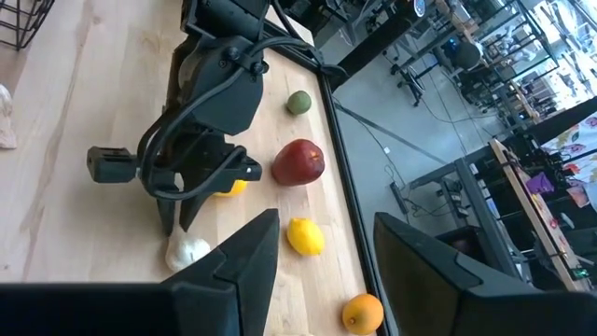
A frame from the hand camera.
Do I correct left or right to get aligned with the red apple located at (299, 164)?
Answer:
left
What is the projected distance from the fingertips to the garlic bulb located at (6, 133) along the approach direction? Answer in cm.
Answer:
approx. 18.7 cm
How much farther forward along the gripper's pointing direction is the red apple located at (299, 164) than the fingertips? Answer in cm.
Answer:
approx. 36.0 cm
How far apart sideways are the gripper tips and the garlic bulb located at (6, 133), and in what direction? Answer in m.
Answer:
left 0.295 m
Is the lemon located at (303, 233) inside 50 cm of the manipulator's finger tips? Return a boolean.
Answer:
true
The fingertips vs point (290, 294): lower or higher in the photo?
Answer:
higher
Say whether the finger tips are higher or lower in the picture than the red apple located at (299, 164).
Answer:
lower
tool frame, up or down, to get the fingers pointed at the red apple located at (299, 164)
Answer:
down
